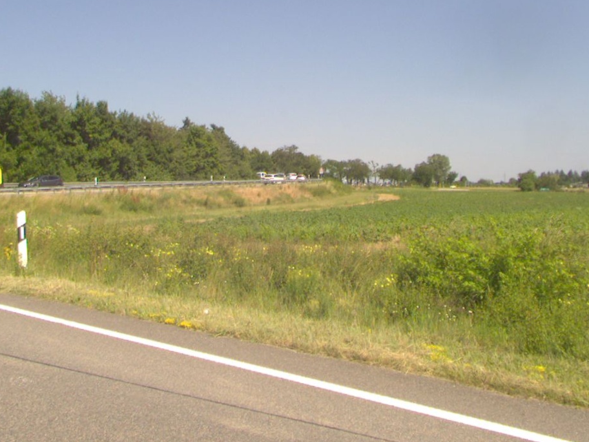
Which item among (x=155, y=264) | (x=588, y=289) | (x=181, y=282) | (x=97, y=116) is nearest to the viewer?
(x=588, y=289)

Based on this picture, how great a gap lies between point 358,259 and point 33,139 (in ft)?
205

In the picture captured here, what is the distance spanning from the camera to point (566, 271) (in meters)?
8.63

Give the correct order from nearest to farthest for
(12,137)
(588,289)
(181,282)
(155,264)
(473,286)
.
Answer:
(473,286) → (588,289) → (181,282) → (155,264) → (12,137)

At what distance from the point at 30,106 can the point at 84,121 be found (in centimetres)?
657

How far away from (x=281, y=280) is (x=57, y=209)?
32.8 metres

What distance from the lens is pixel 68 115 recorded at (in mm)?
71632

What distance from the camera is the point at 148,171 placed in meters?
77.9

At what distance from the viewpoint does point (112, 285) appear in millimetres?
10886

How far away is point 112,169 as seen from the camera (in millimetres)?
72199

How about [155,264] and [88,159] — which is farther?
[88,159]

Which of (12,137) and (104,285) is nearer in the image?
(104,285)

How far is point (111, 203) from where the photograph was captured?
47273 millimetres

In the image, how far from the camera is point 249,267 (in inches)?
389

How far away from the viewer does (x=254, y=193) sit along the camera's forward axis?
2878 inches

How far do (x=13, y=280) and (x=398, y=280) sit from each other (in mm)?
5796

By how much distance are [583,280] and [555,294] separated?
1139 mm

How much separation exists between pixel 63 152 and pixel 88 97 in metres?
8.75

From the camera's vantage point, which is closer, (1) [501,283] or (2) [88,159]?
(1) [501,283]

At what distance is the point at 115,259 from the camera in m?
13.0

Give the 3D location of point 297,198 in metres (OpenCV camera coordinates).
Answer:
(0.23, -2.77, 79.96)

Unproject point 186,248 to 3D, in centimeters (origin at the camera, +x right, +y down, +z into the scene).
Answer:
(-197, 48, 1151)

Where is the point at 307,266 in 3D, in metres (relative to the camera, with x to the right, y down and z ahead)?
(0.18, 0.73, 10.83)
